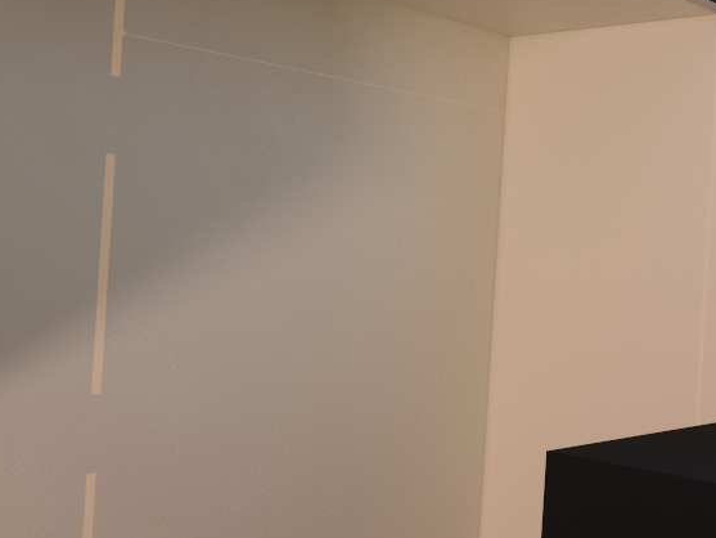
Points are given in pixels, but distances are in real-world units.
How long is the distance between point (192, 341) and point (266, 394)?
312 millimetres

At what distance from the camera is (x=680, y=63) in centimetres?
342

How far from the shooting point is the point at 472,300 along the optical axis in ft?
12.3

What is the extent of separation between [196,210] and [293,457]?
783mm

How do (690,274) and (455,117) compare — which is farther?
(455,117)

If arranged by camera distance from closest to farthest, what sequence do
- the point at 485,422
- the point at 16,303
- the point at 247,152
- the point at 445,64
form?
the point at 16,303, the point at 247,152, the point at 445,64, the point at 485,422

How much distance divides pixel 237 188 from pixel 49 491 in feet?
2.95

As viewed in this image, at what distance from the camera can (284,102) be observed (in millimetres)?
3095

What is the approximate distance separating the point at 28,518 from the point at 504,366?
69.3 inches

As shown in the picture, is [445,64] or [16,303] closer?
[16,303]

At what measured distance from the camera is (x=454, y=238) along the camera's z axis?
12.0ft

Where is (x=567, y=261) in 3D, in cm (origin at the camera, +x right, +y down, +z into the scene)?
(67, -2, 366)

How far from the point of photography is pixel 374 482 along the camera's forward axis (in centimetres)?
347

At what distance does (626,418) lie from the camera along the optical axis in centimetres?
351

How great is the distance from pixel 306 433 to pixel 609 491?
1.14 m

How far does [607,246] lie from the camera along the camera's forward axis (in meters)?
3.57

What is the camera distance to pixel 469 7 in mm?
3415

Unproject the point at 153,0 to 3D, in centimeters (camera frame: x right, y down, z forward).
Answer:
(-50, -66, 276)

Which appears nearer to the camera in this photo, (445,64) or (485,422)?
(445,64)

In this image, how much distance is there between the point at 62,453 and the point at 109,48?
0.96 meters

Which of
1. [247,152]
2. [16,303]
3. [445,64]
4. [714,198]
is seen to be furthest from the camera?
[445,64]

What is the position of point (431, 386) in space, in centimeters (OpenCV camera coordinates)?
(23, 37, 363)

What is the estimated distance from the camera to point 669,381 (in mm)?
3418
